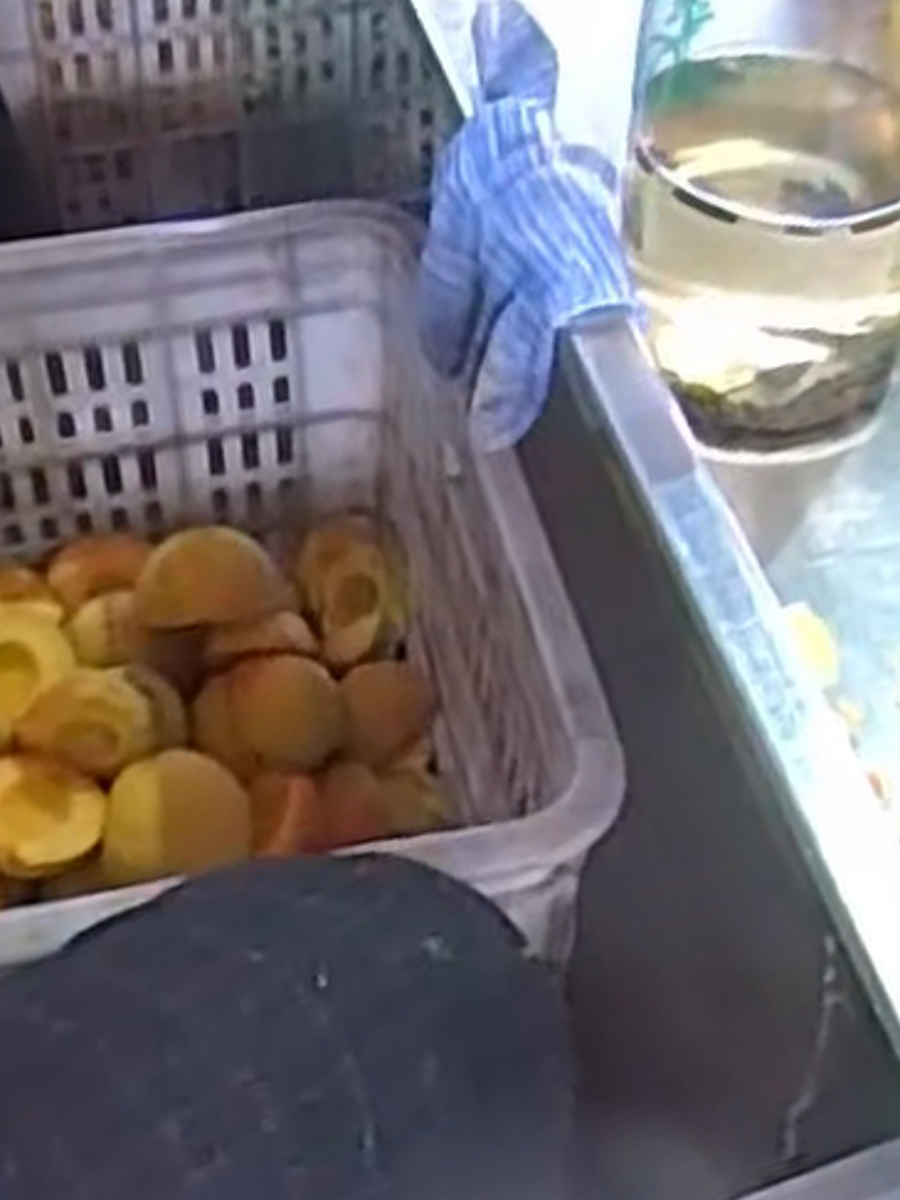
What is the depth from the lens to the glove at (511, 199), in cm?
57.7
